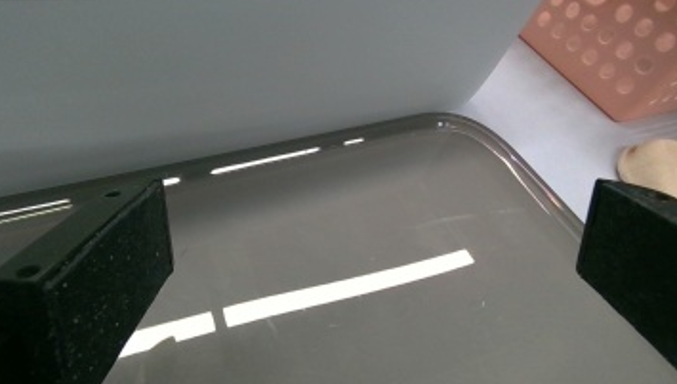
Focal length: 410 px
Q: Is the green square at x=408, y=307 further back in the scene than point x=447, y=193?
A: I can't see the green square here.
Q: Give the pixel coordinates of the pink basket.
A: x=635, y=42
Q: Estimate how far from the lens point x=389, y=115 is.
A: Seen from the camera, point x=389, y=115 lies at a depth of 200 millimeters.
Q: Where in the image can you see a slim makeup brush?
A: This image doesn't seem to have a slim makeup brush in it.
Q: If I'm looking through this camera, how far away is the metal tray at x=357, y=243?
A: Looking through the camera, the metal tray at x=357, y=243 is about 156 millimeters away.
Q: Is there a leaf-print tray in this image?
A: no
Q: Compute the norm of the vector from point x=447, y=21 to point x=580, y=289.
A: Between point x=447, y=21 and point x=580, y=289, the distance is 121 millimeters.
